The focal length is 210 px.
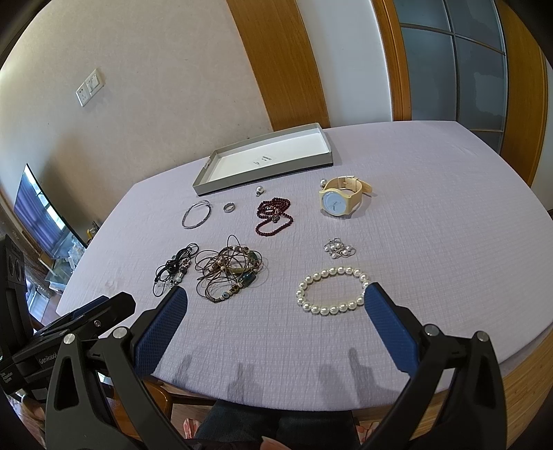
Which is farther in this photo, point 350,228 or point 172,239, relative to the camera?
point 172,239

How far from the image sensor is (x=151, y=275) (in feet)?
1.02

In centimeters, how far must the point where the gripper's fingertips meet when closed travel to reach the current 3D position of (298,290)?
10.3

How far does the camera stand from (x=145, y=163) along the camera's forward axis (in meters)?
0.69

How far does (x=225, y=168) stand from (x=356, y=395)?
51.7cm

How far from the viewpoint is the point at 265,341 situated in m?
0.19

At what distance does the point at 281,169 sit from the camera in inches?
15.68

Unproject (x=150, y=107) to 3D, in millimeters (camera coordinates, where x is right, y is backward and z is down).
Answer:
(-414, -531, -388)

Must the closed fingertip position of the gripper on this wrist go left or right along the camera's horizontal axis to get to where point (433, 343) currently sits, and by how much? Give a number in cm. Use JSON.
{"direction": "right", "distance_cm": 5.6}

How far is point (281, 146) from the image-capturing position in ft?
1.67

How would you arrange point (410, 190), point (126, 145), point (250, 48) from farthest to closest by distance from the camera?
point (126, 145)
point (250, 48)
point (410, 190)

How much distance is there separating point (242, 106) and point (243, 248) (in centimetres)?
44.7

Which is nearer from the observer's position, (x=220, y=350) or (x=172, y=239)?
(x=220, y=350)

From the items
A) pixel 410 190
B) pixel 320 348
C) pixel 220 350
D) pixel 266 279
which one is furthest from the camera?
pixel 410 190

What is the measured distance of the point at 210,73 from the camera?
0.46 meters

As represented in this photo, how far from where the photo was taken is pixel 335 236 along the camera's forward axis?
26.7 cm

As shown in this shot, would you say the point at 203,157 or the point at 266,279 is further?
the point at 203,157

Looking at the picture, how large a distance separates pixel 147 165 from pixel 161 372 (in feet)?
2.46

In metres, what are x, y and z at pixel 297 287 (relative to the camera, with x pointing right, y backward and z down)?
(0.023, -0.230, 0.068)

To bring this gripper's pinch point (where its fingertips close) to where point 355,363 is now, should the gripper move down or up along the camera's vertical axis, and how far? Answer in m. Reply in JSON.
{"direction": "down", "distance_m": 0.086}

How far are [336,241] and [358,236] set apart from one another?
30 mm

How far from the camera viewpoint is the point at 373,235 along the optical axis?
0.25 meters

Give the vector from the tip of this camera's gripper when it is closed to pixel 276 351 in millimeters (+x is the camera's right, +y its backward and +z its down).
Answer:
(-2, -52, 85)

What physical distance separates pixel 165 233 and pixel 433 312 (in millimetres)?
448

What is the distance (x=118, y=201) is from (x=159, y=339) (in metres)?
1.09

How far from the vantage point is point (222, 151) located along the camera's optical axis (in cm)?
56.4

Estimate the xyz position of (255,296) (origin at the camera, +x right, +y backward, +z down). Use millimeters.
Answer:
(-25, -236, 80)
